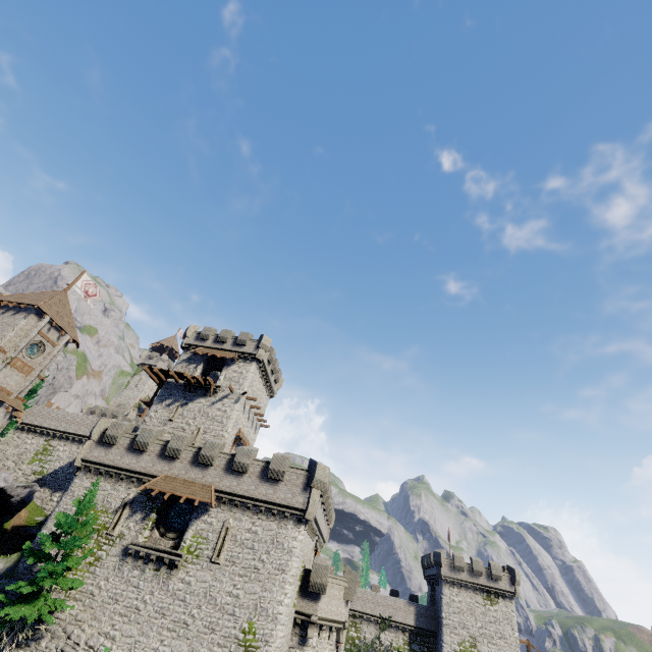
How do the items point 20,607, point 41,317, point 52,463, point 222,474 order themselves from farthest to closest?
point 52,463 → point 41,317 → point 222,474 → point 20,607

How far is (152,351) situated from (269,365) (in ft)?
160

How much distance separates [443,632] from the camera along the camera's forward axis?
4353 centimetres

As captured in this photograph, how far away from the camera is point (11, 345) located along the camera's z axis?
3322cm

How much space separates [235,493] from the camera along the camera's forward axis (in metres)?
25.3

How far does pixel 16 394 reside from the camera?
111 ft

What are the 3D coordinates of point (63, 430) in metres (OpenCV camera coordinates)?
(-34.70, 13.81, 43.12)

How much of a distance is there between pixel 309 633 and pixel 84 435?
36.6m

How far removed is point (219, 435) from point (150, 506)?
9594 millimetres

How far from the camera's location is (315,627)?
24297mm

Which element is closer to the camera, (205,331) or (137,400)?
(205,331)

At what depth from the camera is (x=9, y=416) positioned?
36.5 m

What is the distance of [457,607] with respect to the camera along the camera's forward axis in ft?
148

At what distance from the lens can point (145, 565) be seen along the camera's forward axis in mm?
23016

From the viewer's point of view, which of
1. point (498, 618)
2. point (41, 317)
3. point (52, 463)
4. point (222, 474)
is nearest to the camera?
point (222, 474)

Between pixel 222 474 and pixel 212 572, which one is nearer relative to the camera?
pixel 212 572

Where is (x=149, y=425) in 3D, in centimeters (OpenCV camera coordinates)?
(-1916, 1077, 3534)

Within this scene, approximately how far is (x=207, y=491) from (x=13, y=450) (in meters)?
35.6

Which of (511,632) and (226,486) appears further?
(511,632)

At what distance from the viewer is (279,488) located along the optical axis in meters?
25.4

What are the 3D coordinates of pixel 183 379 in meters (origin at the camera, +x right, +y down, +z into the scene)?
(-16.69, 6.28, 38.28)

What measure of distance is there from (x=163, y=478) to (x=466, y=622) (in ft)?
151

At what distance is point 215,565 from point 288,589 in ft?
17.7
